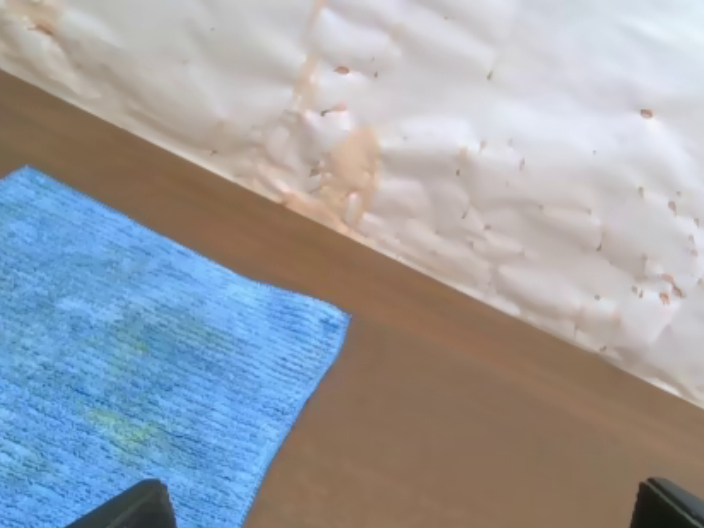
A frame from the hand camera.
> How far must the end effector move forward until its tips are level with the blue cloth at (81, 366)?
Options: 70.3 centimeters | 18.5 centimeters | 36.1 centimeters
18.5 centimeters
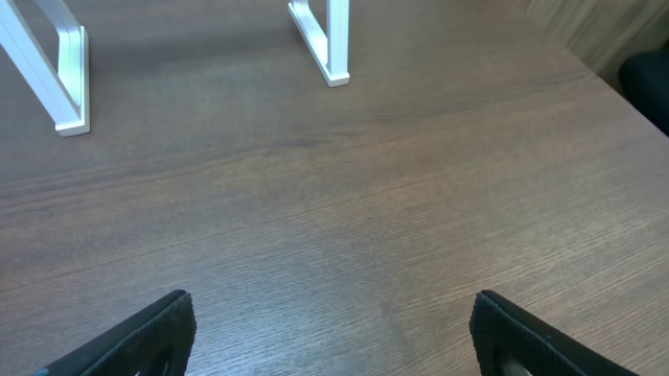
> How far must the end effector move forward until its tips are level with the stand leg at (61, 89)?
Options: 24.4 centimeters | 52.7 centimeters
24.4 centimeters
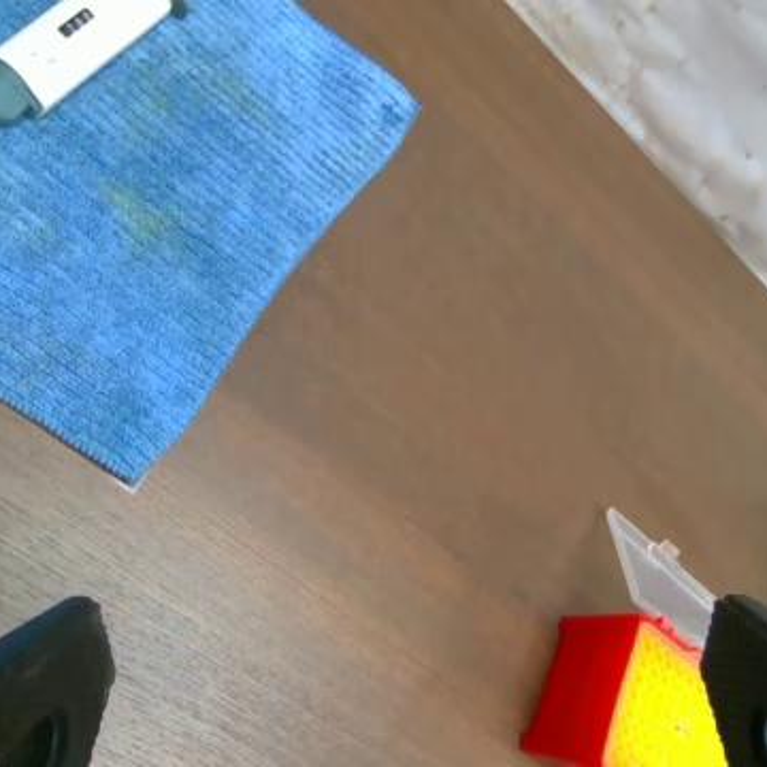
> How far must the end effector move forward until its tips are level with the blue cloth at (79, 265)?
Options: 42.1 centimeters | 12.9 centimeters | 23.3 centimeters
23.3 centimeters
